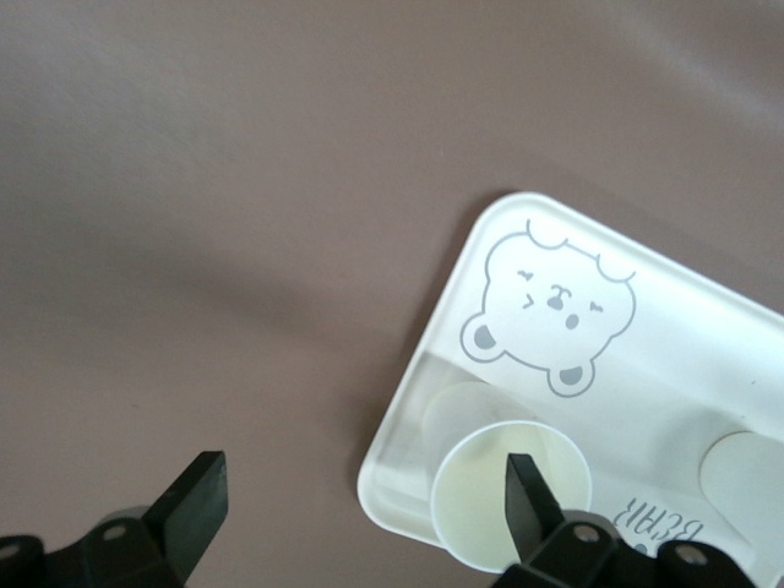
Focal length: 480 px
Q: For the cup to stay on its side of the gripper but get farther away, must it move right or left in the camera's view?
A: Right
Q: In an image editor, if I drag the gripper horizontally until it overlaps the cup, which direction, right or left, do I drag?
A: Right
